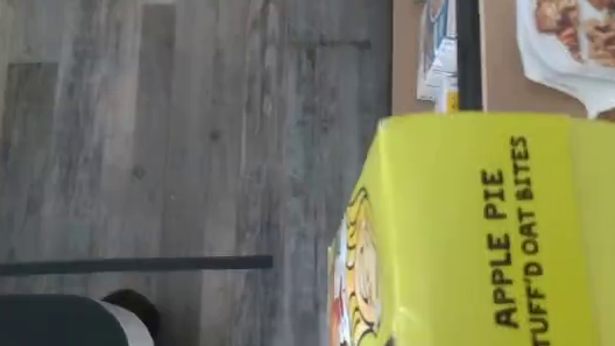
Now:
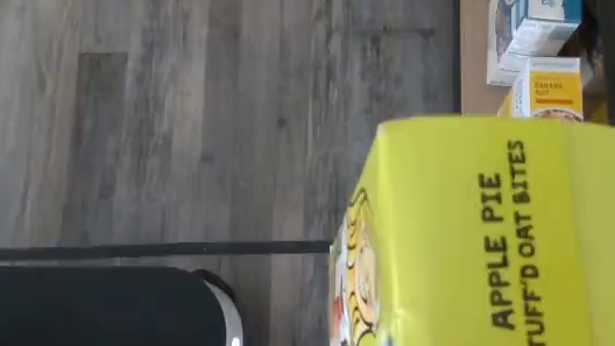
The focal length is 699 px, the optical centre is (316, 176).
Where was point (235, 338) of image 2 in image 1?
out of view
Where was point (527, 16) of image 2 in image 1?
[445, 36]
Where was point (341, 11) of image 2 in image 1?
[277, 21]
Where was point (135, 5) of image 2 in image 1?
[67, 13]
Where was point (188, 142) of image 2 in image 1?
[118, 155]
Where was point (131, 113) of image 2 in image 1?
[60, 125]
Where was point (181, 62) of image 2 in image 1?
[113, 72]
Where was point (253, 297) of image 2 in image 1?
[182, 314]
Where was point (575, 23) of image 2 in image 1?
hidden
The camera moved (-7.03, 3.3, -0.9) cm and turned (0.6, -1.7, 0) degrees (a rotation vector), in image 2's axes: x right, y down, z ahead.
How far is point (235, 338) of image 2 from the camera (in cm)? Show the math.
Same point in image 1: out of view, so can't triangulate
Estimated depth: about 72.5 cm
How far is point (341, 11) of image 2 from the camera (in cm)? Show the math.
Same point in image 1: (277, 21)
Lens distortion: small
Without the rotation = (277, 21) rotated by (-0.6, 1.7, 0) degrees = (298, 29)
Parallax in x = 298 - 341 = -43 px
Pixels from centre = 298 - 316 = -18 px
Depth = (focal length * move right - pixels from centre * move ahead) / parallax = (699 * (-7.03) - (-18) * (-0.9)) / (-43) = (-4913.97 - 16.2) / (-43) = -4930.17 / (-43) = 114.7 cm
